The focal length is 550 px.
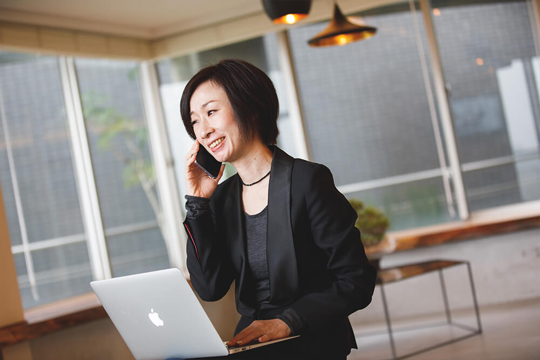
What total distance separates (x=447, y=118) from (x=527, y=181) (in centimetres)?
77

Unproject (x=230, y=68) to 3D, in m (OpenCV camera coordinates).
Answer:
(-0.10, -0.29, 1.42)

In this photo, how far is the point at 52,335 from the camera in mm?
2701

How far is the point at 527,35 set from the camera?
411cm

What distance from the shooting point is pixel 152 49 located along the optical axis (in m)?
4.57

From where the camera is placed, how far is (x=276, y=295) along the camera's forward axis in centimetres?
136

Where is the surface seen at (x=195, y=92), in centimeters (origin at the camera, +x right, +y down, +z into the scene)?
(-20, -23, 145)

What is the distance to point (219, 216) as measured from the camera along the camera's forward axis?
1536mm

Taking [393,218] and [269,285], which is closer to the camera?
[269,285]

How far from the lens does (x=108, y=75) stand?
437cm

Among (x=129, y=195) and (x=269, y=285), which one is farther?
(x=129, y=195)

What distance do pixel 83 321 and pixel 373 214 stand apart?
1.72m

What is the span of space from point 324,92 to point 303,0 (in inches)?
63.4

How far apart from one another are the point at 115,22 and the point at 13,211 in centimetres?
159

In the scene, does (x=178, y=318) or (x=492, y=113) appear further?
(x=492, y=113)

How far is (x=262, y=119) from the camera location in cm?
146

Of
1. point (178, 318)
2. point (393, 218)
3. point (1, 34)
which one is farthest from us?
point (393, 218)

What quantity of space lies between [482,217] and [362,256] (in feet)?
9.96

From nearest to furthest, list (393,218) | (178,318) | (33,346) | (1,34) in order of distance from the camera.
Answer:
1. (178,318)
2. (33,346)
3. (1,34)
4. (393,218)

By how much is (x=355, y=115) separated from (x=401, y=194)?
27.9 inches

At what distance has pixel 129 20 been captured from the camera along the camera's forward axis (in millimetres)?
4176

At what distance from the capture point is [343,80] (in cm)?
426

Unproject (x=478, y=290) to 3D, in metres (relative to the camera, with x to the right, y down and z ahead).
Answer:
(1.47, 0.78, 3.87)
